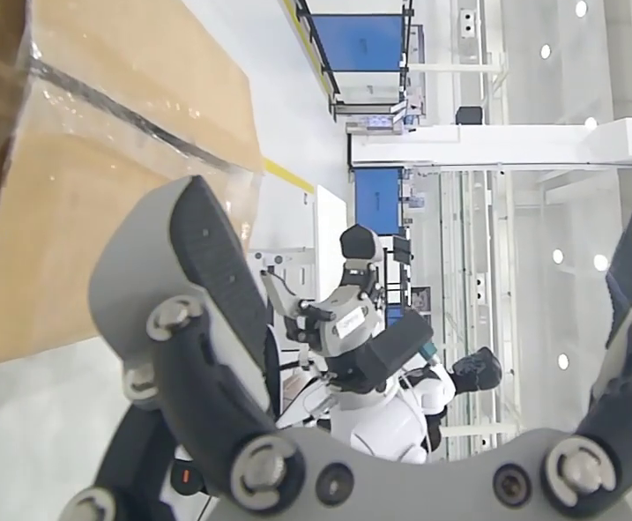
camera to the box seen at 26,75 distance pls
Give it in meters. 0.189 m
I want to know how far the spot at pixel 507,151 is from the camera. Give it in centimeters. 532.0 cm
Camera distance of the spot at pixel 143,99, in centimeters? 27.3 cm
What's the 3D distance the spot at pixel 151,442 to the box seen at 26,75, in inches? 6.8 in
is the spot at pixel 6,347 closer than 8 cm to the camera no
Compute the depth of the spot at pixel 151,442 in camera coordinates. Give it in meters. 0.088 m
